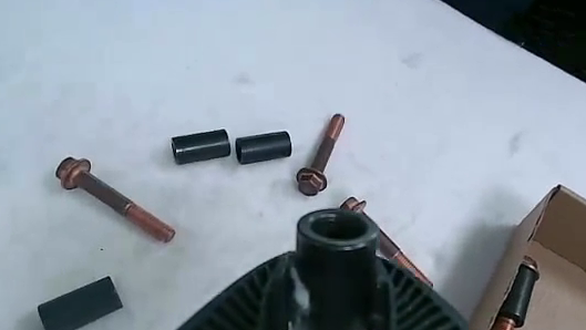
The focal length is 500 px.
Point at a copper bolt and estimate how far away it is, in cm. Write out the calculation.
Location: (72, 172)
Edge pixels: (60, 165), (171, 227)
Size in pixels = √((171 − 60)² + (227 − 165)²) = 127 px
Real size ≈ 7.1 cm
Depth = focal length × real size / size in pixels = 500 × 7.1 / 127 = 28.0 cm
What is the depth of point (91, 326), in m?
0.250
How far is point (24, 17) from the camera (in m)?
0.361
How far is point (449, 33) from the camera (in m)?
0.453
